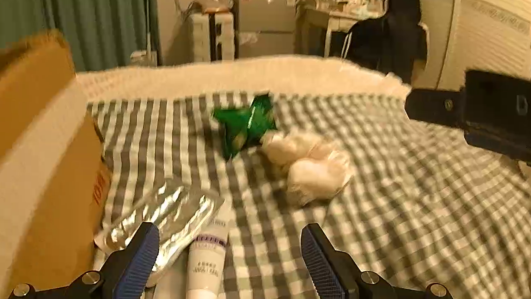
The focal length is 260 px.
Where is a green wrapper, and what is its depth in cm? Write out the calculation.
Position in the image: (244, 126)
Edge pixels: (223, 133), (273, 118)
Size in pixels = sqrt((273 - 223)^2 + (133 - 118)^2) = 52 px
Physical size: about 5.9 cm
Distance from the camera = focal length * physical size / size in pixels = 260 * 5.9 / 52 = 29.5 cm
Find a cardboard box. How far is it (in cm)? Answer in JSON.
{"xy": [8, 177], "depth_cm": 8.4}
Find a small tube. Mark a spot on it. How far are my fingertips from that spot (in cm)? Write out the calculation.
Where the fingertips would meet: pixel (228, 227), depth: about 13.1 cm
Small tube: pixel (205, 256), depth: about 16.8 cm
Ahead = object depth - fingertip depth = 16.8 - 13.1 = 3.7 cm
Right of the fingertips: about -1.6 cm
Down from the fingertips: about 3.1 cm
Straight-line distance = sqrt(ahead^2 + right^2 + down^2) = sqrt(3.7^2 + (-1.6)^2 + 3.1^2) = 5.1 cm
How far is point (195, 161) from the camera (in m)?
0.269
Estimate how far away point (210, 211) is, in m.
0.214
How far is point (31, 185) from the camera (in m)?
0.100
